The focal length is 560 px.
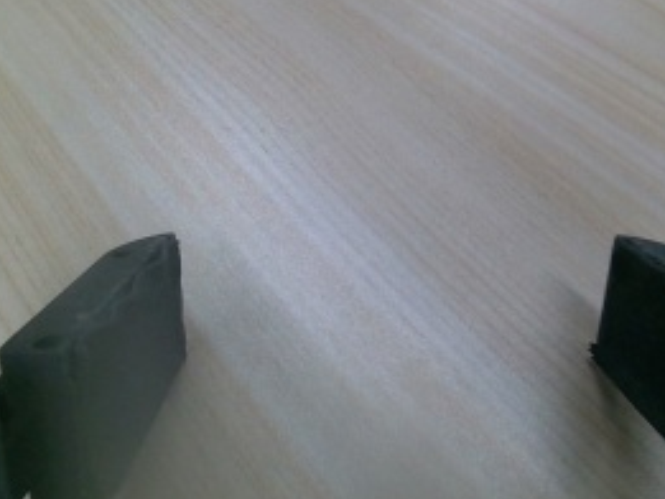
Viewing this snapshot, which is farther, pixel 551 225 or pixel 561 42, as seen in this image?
pixel 561 42

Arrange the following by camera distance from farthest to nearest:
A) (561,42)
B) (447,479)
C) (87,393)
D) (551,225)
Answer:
(561,42) > (551,225) > (447,479) > (87,393)

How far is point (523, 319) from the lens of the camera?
0.349ft

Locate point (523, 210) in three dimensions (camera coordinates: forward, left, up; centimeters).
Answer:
(11.8, -4.1, 0.8)

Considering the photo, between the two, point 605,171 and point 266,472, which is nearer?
point 266,472

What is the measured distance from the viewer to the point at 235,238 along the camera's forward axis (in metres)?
0.12

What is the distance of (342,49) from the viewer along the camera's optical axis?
140 millimetres

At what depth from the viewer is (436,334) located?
0.345ft

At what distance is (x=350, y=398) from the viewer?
10.0 centimetres

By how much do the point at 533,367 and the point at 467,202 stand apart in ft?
0.12

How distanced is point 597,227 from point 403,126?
0.05 meters

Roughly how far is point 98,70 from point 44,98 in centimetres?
1.4

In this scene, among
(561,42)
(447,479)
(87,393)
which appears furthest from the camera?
(561,42)

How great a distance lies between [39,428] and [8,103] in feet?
0.34

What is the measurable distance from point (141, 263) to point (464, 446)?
62 millimetres

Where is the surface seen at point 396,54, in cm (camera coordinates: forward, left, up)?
(13.9, -1.6, 4.9)

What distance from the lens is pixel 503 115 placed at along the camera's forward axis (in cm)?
12.9

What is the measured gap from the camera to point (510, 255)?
0.11m

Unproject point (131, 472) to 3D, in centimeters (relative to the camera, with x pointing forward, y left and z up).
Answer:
(9.5, 3.4, -3.8)

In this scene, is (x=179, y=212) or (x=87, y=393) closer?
(x=87, y=393)

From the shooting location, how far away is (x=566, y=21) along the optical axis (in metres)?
0.14

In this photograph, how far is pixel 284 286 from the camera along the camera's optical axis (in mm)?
110

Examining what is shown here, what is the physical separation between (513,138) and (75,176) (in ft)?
0.33
